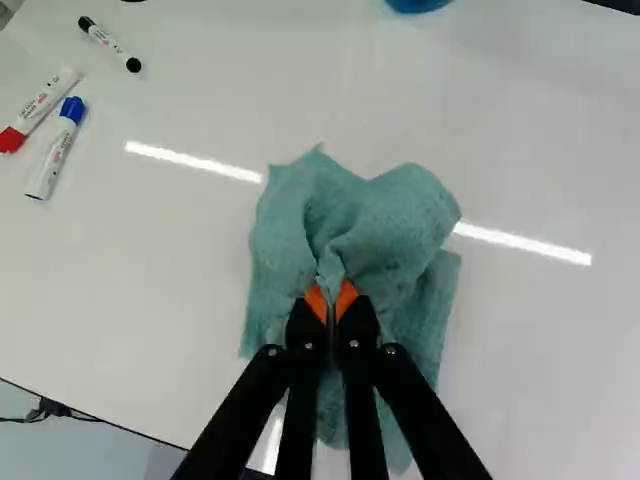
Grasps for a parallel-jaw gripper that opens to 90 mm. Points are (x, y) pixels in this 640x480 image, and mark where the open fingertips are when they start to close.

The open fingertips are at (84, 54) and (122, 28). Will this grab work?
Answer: Yes

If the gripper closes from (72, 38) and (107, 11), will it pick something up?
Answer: No

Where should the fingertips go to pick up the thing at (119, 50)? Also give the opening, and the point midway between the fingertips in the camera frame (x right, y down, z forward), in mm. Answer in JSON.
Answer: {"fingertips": [[100, 56], [123, 38]], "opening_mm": 36, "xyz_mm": [-271, -252, 284]}

